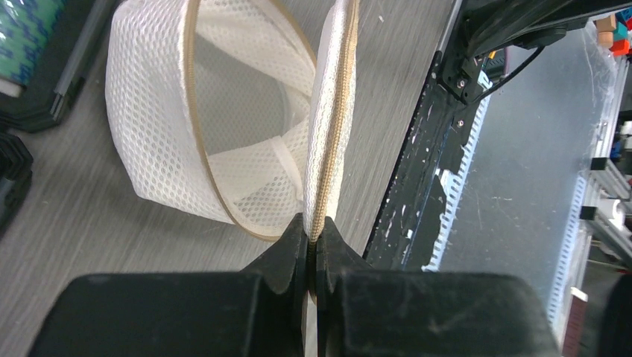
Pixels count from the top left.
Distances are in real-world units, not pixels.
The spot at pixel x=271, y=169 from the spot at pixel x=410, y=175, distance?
roughly 227 millimetres
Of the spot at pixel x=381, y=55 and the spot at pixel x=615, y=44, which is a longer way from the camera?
the spot at pixel x=615, y=44
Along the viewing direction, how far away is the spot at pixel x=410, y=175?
roughly 413 millimetres
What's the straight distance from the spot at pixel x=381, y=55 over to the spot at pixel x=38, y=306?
roughly 402 millimetres
